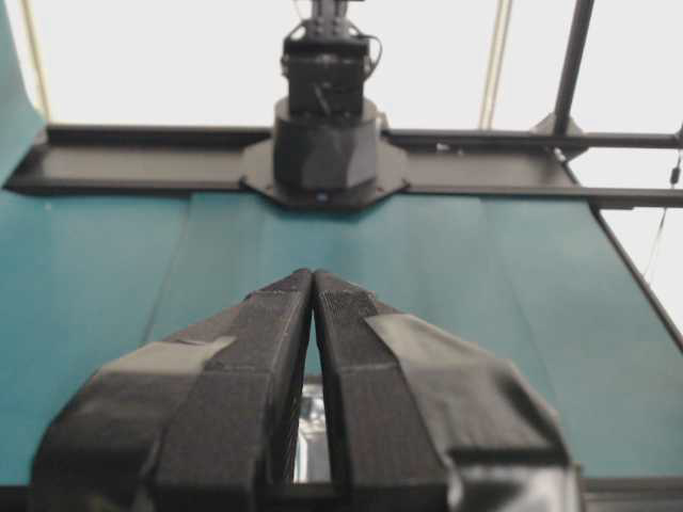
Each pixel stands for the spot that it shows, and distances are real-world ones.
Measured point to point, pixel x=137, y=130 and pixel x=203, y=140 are three inches apart.
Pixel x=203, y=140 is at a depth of thirty-six inches.
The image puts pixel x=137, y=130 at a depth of thirty-six inches.
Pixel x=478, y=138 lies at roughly thirty-six inches from the camera.
